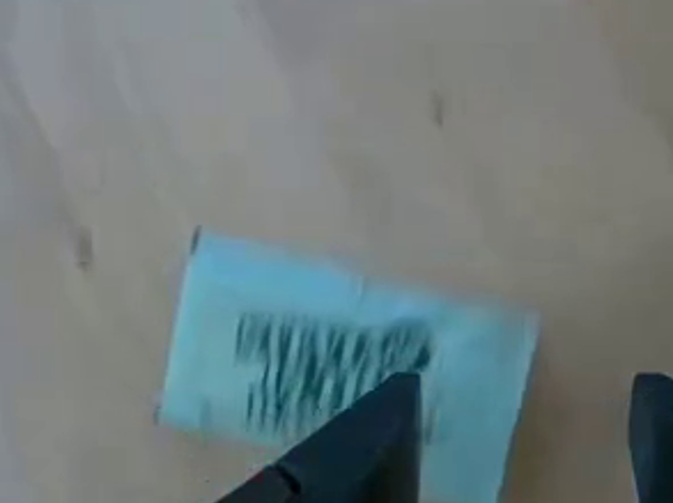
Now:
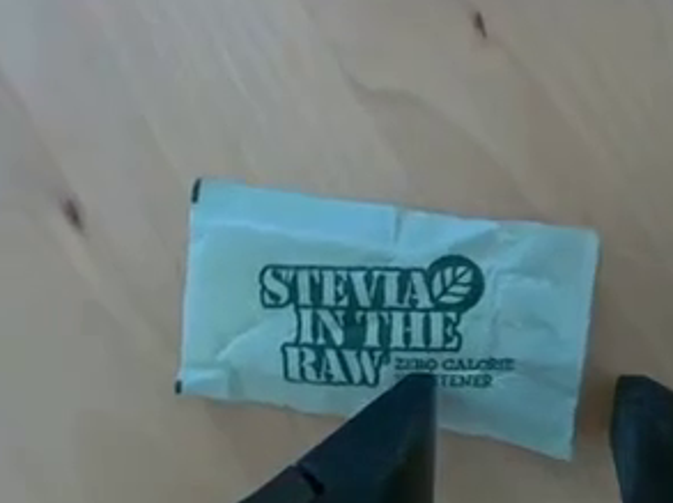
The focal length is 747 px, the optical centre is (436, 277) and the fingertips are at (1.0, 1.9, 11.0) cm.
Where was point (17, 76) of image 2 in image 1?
[51, 130]
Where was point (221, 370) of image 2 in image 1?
[196, 403]
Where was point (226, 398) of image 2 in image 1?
[196, 429]
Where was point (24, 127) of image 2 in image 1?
[52, 172]
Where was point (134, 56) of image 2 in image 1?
[151, 118]
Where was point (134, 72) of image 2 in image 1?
[149, 132]
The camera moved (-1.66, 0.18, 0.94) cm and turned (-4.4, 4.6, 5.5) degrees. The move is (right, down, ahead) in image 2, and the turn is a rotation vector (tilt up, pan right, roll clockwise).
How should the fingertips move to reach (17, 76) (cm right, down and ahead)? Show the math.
Same point in image 1: (51, 130)
Lens distortion: small
Without the rotation = (51, 130) rotated by (4.4, -4.6, -5.5) degrees = (-52, 104)
Disparity in x = -52 - 17 = -69 px
Pixels from centre = -52 - 436 = -488 px
Depth = (focal length × move right - pixels from centre × move ahead) / disparity = (747 × (-1.66) - (-488) × 0.94) / (-69) = (-1240.02 - (-458.72)) / (-69) = -781.3 / (-69) = 11.3 cm
Right of the camera = (x - centre x) × depth / focal length = (17 - 436) × 11.3 / 747 = -6.3 cm
Down from the camera = (y - centre y) × depth / focal length = (76 - 277) × 11.3 / 747 = -3.0 cm
Offset = (right, down, depth) - fingertips = (-6.3, -3.0, 11.3) - (1.0, 1.9, 11.0) = (-7.3, -4.9, 0.3) cm
Between the fingers? no
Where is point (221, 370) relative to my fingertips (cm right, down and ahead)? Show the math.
Same point in image 1: (196, 403)
Lens distortion: small
Without the rotation = (196, 403) rotated by (4.4, -4.6, -5.5) degrees = (142, 373)
Disparity in x = 142 - 221 = -79 px
Pixels from centre = 142 - 436 = -294 px
Depth = (focal length × move right - pixels from centre × move ahead) / disparity = (747 × (-1.66) - (-294) × 0.94) / (-79) = (-1240.02 - (-276.36)) / (-79) = -963.66 / (-79) = 12.2 cm
Right of the camera = (x - centre x) × depth / focal length = (221 - 436) × 12.2 / 747 = -3.5 cm
Down from the camera = (y - centre y) × depth / focal length = (370 - 277) × 12.2 / 747 = 1.5 cm
Offset = (right, down, depth) - fingertips = (-3.5, 1.5, 12.2) - (1.0, 1.9, 11.0) = (-4.5, -0.4, 1.2) cm
Between the fingers? maybe
